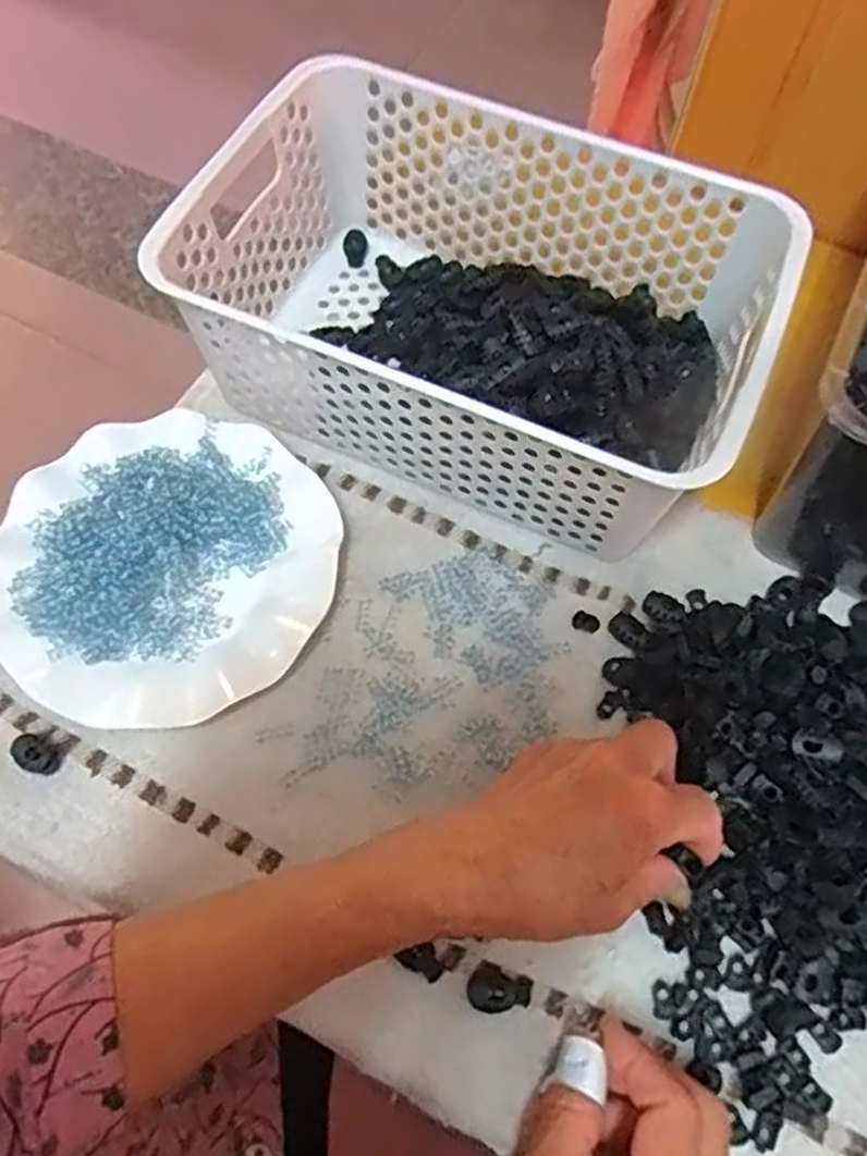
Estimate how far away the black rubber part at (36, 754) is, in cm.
39.6
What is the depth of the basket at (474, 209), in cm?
45.6
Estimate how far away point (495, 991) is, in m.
0.36
